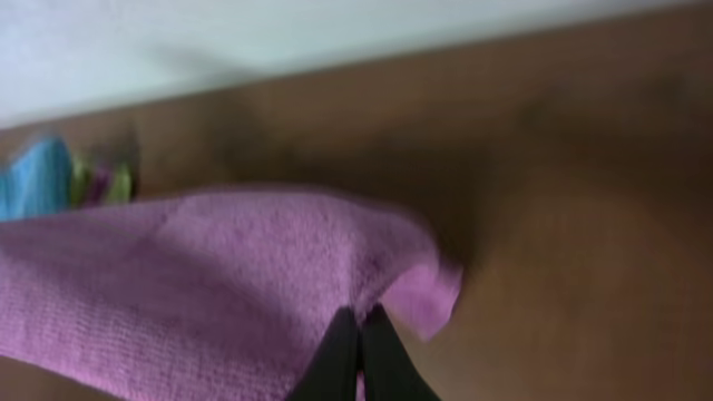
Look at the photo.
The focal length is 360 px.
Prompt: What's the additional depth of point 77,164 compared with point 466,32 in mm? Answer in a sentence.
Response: I'd say 97 mm.

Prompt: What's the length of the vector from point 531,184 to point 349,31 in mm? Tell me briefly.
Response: Around 243 mm.

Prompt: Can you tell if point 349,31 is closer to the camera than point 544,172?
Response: No.

